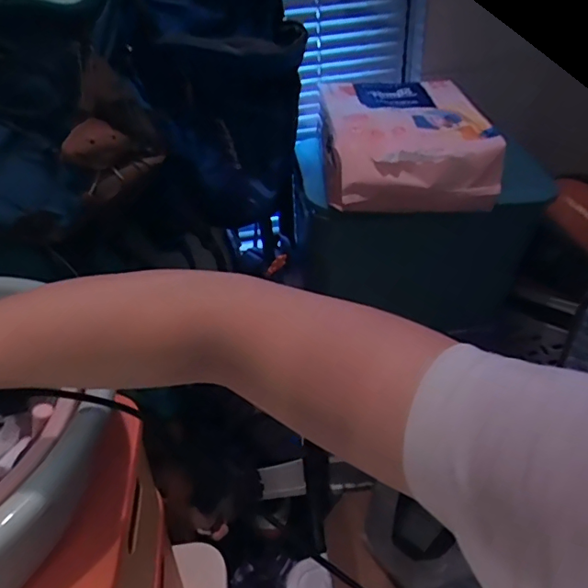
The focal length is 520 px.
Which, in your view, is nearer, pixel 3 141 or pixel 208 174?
pixel 3 141

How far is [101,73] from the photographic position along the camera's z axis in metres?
0.552

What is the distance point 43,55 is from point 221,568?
74.1 centimetres

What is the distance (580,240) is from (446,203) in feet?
1.055

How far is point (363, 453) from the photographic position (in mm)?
240

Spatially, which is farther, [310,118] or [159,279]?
[310,118]

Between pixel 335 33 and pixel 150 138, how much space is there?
359 millimetres

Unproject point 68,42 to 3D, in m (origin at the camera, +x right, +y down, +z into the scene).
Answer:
(-0.237, -0.264, 0.542)

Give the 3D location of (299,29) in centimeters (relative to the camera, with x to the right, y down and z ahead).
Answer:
(0.6, -32.4, 63.3)

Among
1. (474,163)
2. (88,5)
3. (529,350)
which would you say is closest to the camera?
(88,5)

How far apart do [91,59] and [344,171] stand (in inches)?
11.88

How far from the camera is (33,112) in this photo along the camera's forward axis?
0.594m

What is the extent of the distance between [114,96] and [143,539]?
469 millimetres

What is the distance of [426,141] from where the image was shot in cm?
61.3

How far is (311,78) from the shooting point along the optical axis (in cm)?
86.9

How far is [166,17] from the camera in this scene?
1.943 feet

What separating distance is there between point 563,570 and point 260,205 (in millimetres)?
595

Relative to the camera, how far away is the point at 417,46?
816mm

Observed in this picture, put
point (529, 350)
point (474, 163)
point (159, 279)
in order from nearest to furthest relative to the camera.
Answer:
point (159, 279) → point (474, 163) → point (529, 350)

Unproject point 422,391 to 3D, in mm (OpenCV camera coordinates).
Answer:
(54, 41, 218)

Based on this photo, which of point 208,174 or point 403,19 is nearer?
point 208,174

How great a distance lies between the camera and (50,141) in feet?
1.994

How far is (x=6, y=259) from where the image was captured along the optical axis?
640 millimetres
